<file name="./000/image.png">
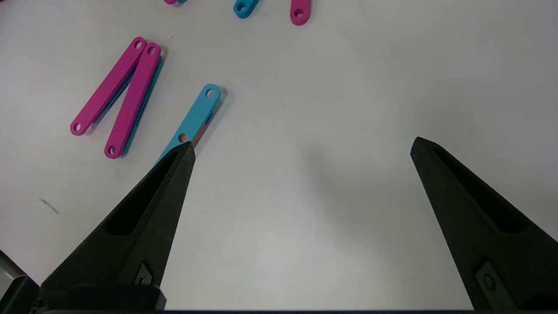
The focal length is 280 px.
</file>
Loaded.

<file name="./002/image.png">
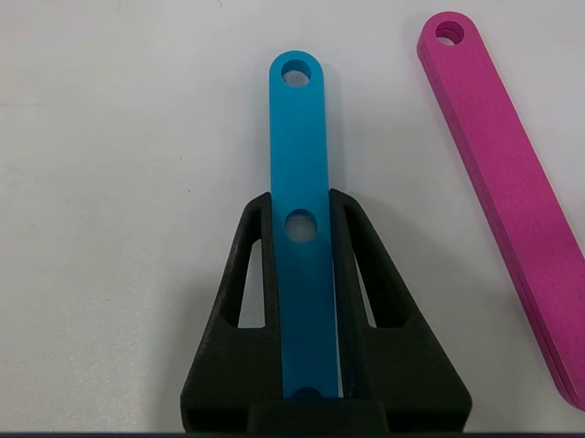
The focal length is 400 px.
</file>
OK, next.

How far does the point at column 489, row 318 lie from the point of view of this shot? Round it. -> 12 centimetres
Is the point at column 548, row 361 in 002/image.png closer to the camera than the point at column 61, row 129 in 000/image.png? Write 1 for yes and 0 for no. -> 1
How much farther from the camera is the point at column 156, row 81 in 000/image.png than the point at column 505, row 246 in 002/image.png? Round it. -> 18 centimetres
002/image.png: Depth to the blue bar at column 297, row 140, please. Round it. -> 12 centimetres
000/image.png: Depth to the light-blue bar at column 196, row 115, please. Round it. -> 27 centimetres
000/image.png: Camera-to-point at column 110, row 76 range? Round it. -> 31 centimetres
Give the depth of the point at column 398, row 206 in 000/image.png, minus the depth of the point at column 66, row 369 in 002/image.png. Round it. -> 11 centimetres
